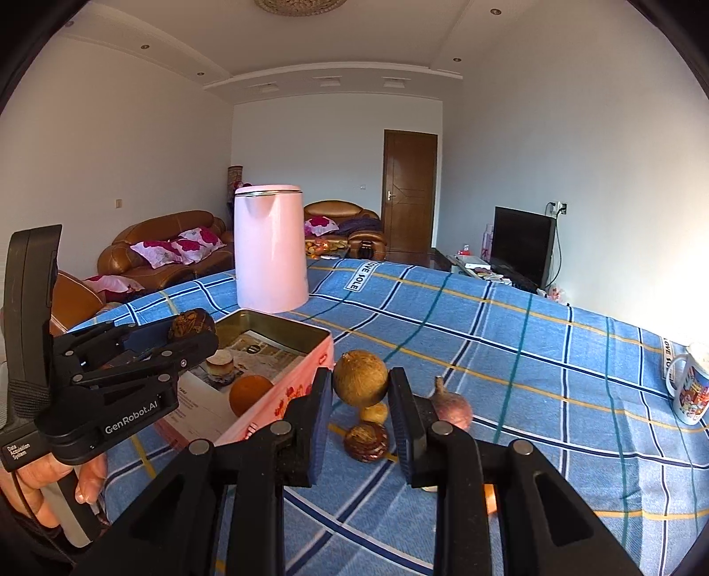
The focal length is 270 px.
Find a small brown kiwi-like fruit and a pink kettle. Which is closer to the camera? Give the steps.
Small brown kiwi-like fruit: at (360, 371), depth ≈ 10.8 cm
Pink kettle: at (269, 236), depth ≈ 41.6 cm
Comparison: 10.8 < 41.6
Answer: small brown kiwi-like fruit
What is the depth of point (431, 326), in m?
0.410
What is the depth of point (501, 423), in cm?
22.9
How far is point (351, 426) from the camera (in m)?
0.236
